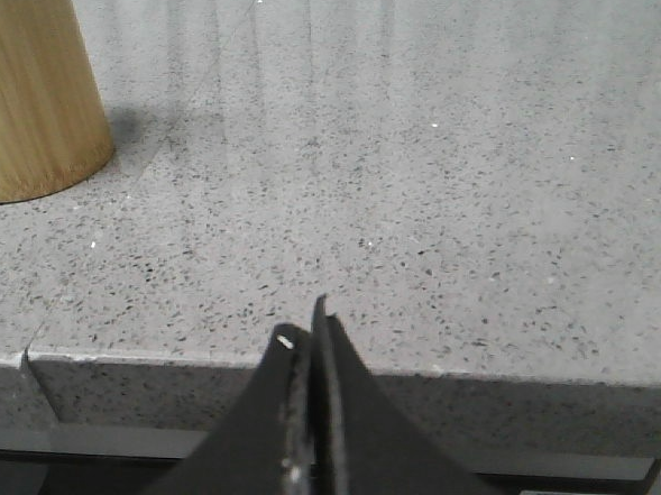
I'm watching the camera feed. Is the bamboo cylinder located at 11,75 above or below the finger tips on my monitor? The bamboo cylinder located at 11,75 appears above the finger tips in the picture.
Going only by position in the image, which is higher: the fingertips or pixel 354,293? Pixel 354,293 is higher in the image.
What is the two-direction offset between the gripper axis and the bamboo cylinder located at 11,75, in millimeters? Go 124mm to the left and 43mm up.
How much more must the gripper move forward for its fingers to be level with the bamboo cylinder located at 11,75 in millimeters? Approximately 139mm.
